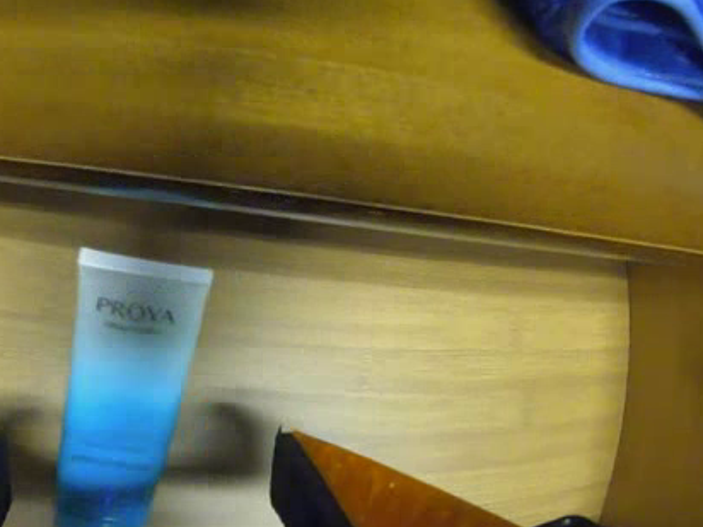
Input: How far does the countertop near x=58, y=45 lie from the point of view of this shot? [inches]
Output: Approximately 3.4 in.
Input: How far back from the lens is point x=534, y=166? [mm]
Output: Roughly 115 mm from the viewpoint.
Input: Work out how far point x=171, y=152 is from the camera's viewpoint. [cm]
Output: Approximately 8.9 cm.
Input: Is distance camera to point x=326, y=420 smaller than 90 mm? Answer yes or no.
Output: no
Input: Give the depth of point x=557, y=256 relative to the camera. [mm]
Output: Roughly 256 mm from the viewpoint.
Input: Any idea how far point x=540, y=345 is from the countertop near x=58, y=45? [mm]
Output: The distance is about 230 mm.
